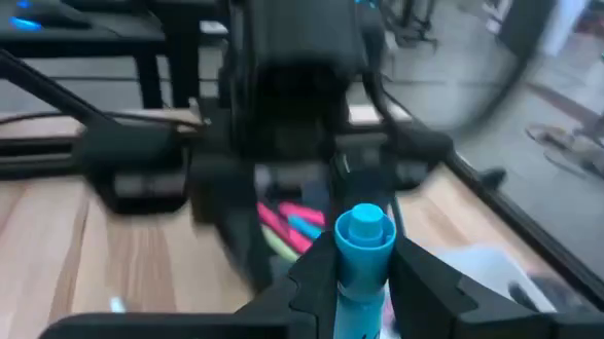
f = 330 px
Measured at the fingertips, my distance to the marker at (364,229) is 2cm.
